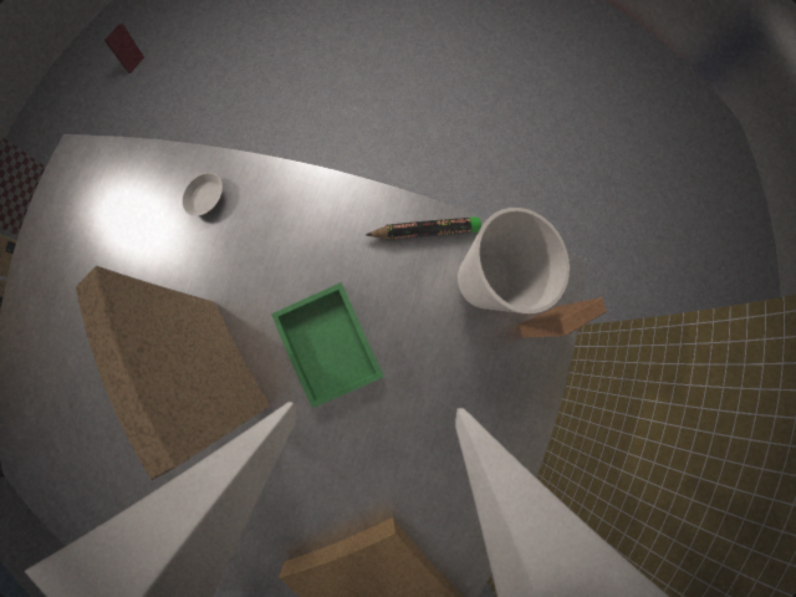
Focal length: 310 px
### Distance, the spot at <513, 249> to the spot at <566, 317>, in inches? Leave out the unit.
3.3

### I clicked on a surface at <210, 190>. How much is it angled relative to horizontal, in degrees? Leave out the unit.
1

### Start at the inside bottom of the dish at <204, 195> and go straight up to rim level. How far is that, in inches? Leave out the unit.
0.3

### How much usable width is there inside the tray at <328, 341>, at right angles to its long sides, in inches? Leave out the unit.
2.3

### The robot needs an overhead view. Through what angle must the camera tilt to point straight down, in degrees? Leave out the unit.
10

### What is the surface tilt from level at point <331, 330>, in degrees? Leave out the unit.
0

